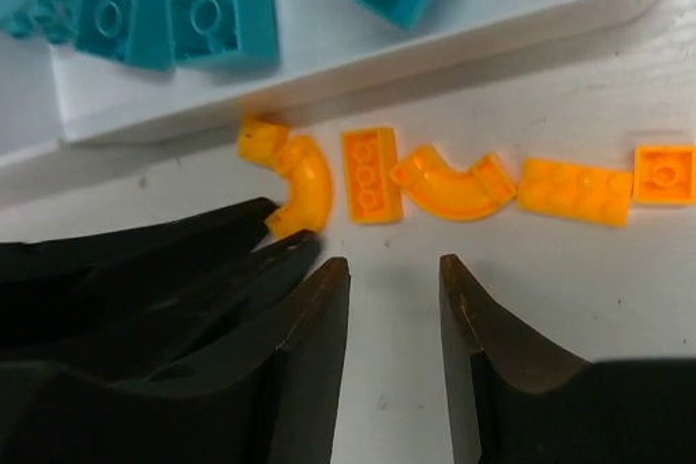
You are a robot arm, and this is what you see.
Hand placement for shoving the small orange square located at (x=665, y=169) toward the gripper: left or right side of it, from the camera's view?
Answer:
right
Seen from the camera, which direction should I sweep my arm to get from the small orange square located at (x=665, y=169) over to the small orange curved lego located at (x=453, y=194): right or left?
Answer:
left
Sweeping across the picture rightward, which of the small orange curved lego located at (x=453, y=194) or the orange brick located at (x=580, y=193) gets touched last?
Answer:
the orange brick
